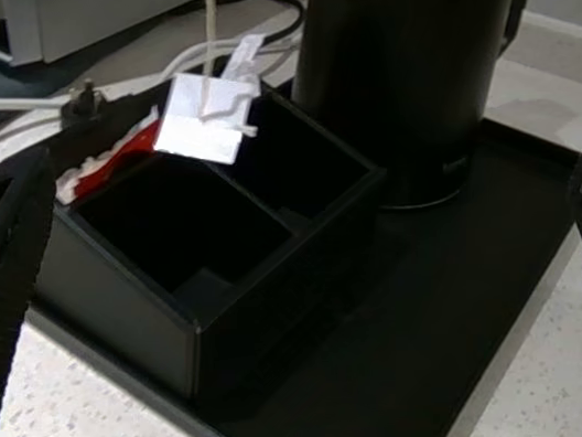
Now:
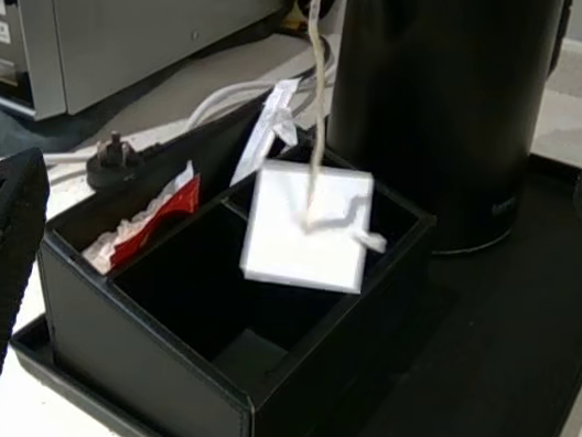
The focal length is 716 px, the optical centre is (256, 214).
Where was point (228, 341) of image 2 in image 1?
[185, 278]
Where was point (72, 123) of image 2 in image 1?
[48, 71]
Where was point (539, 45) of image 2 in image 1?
[493, 12]
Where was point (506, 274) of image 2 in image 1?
[453, 229]
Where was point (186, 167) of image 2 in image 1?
[151, 111]
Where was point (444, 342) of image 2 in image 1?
[388, 287]
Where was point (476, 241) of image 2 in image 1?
[427, 197]
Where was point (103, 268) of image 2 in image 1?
[66, 199]
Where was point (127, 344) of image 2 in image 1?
[86, 270]
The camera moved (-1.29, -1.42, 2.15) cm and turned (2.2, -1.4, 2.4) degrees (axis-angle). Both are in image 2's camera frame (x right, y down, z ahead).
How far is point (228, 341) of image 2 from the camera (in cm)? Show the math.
Match in image 1: (185, 278)
Lens distortion: small
Corrected for the turn = (185, 278) rotated by (-2.2, 1.4, -2.4) degrees = (206, 308)
Parallax in y = 308 − 341 = -33 px
Pixels from centre = 308 − 214 = 94 px
Depth = (focal length × move down − pixels from centre × move ahead) / parallax = (716 × (-1.42) − 94 × 2.15) / (-33) = (-1016.72 − 202.1) / (-33) = -1218.82 / (-33) = 36.9 cm
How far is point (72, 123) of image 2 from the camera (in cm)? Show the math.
Match in image 1: (48, 71)
Lens distortion: small
Corrected for the turn = (48, 71) rotated by (-2.2, 1.4, -2.4) degrees = (63, 109)
Parallax in y = 109 − 123 = -14 px
Pixels from centre = 109 − 214 = -105 px
Depth = (focal length × move down − pixels from centre × move ahead) / parallax = (716 × (-1.42) − (-105) × 2.15) / (-14) = (-1016.72 − (-225.75)) / (-14) = -790.97 / (-14) = 56.5 cm
